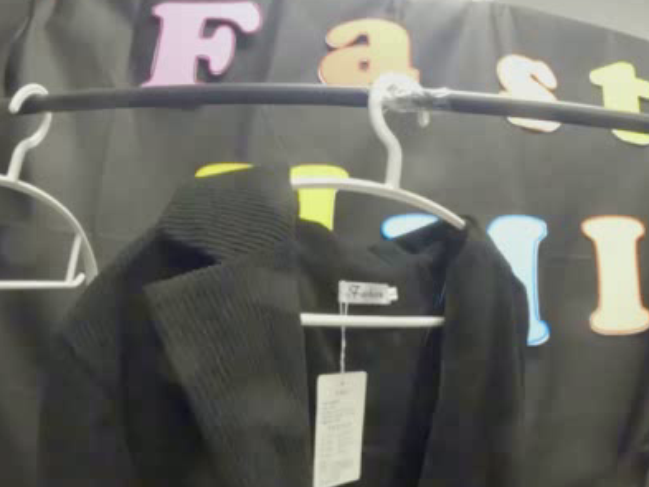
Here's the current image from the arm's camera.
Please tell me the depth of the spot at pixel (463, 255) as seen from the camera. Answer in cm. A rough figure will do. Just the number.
39
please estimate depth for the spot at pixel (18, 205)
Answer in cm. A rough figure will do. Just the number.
102
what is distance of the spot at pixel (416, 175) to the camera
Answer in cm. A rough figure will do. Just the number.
110
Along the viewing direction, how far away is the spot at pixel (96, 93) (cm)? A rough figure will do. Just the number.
40
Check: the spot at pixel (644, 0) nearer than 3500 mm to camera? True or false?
true
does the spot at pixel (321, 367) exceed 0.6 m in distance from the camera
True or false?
false
